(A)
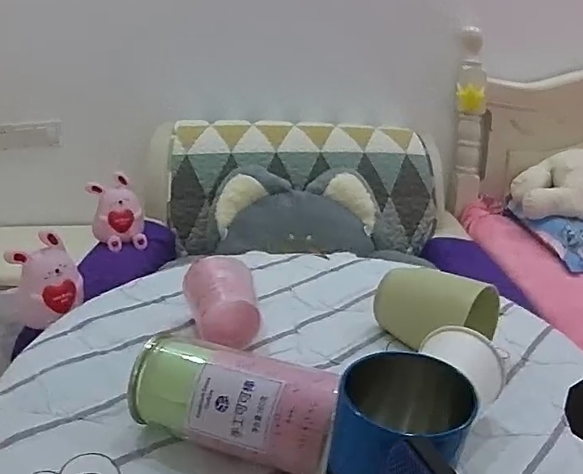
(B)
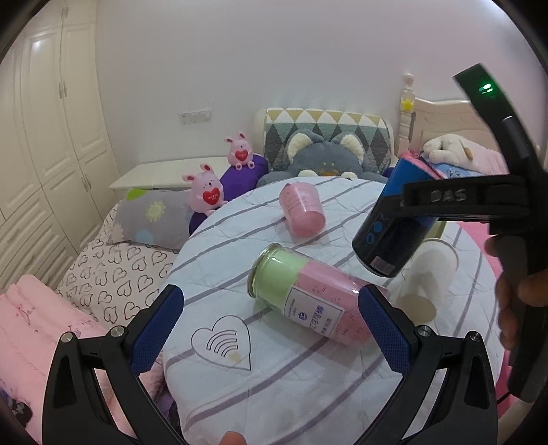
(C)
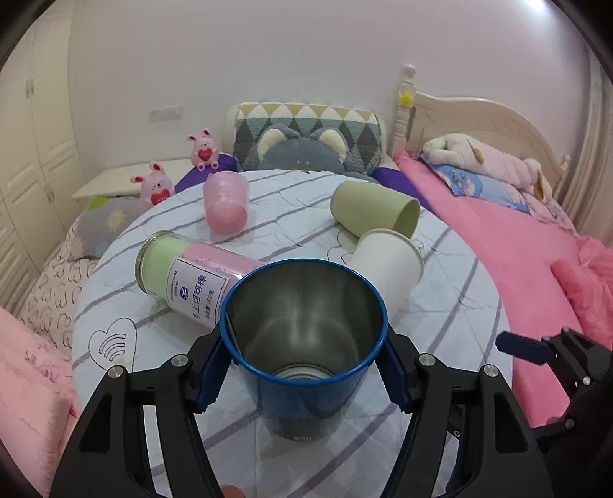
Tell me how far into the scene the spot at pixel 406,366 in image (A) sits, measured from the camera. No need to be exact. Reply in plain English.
Depth: 24 cm.
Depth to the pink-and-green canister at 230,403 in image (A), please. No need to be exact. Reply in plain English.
Somewhere near 27 cm.
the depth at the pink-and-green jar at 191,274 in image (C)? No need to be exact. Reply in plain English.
Close to 16 cm.
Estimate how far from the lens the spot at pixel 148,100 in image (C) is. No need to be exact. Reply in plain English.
I'd estimate 92 cm.
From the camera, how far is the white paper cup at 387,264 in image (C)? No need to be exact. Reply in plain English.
18 cm, roughly.
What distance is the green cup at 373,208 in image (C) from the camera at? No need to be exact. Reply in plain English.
It's roughly 26 cm from the lens.
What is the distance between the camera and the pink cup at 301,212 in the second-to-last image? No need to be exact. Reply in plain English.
Looks like 29 cm.
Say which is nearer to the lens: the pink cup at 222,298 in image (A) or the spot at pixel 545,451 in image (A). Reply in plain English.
Pretty sure it's the spot at pixel 545,451 in image (A).
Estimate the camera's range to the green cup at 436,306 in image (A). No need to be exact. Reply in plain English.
40 cm or so.
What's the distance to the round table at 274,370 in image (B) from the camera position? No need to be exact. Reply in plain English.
It's roughly 16 cm from the lens.
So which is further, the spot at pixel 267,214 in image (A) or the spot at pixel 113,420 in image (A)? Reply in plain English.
the spot at pixel 267,214 in image (A)
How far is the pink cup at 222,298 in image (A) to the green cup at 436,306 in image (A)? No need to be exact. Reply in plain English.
Estimated: 18 cm.
